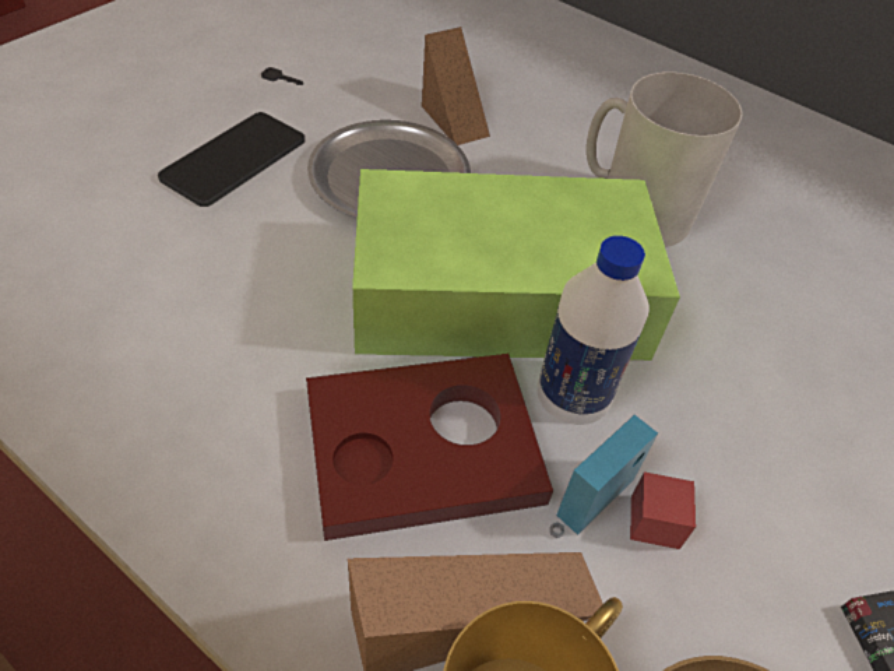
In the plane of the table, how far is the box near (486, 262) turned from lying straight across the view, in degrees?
2

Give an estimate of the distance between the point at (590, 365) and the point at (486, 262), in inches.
4.7

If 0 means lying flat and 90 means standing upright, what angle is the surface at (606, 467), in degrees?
1

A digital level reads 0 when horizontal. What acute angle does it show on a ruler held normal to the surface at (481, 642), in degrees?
5

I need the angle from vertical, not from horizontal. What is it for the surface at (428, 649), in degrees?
0

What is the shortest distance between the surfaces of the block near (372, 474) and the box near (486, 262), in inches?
0.5

